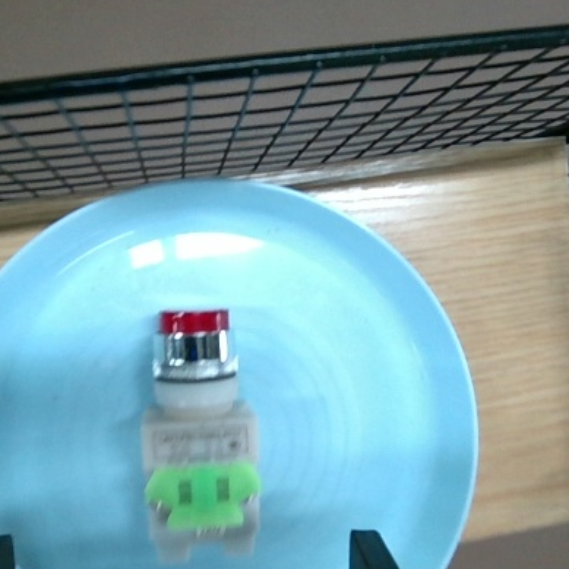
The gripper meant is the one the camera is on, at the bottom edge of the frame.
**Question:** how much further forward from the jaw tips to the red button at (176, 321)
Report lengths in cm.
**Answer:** 3.1 centimeters

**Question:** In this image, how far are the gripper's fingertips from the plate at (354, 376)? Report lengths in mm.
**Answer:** 88 millimeters

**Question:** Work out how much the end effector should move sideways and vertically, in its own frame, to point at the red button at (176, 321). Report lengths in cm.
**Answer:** left 0.5 centimeters, then up 6.3 centimeters

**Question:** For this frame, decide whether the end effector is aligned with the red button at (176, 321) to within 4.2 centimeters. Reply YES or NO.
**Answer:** NO

